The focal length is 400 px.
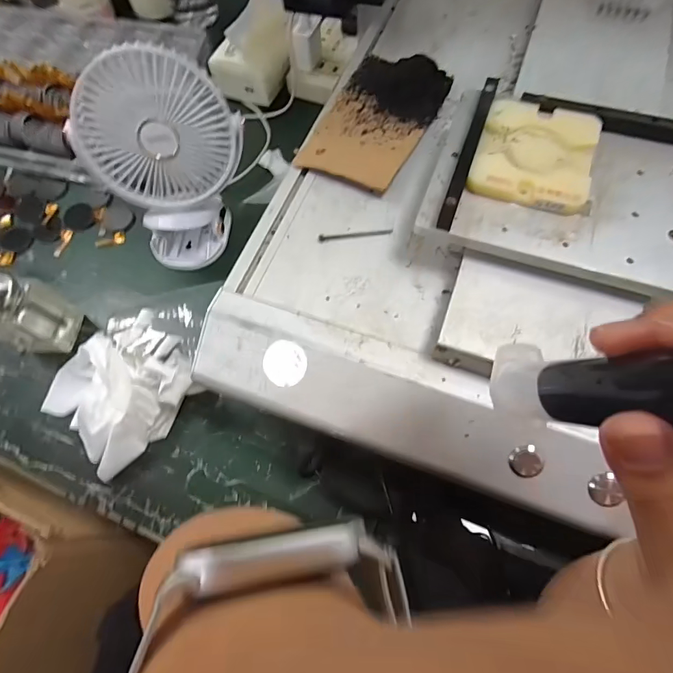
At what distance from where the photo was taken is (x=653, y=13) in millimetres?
392

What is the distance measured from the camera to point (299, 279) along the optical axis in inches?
12.33

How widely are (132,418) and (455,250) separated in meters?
0.328

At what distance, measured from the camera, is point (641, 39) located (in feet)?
1.251

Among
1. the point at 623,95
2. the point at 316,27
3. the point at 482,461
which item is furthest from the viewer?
the point at 316,27

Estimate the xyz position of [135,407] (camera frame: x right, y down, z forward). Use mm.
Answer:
(-191, 68, 383)

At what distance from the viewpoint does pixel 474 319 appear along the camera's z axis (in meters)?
0.267

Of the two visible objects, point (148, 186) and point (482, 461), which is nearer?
point (482, 461)

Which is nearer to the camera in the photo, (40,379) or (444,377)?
(444,377)

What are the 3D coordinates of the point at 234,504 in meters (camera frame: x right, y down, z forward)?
(-0.098, 0.161, 0.386)

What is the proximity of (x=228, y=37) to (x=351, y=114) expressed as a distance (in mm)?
323

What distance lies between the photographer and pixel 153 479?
396 mm

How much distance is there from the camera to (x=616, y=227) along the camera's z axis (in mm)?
271

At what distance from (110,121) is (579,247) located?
42.3cm

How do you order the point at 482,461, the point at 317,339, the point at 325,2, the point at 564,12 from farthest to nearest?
the point at 325,2
the point at 564,12
the point at 317,339
the point at 482,461

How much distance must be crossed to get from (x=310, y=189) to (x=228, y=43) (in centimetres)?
38.3

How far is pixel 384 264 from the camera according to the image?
12.42 inches

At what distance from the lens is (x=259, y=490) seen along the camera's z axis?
0.386 m

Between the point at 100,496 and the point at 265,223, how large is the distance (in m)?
0.306

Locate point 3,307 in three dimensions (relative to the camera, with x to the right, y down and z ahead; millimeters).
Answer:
(-319, -28, 385)

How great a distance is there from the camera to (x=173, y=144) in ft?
1.342

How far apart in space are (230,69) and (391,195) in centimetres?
41.5
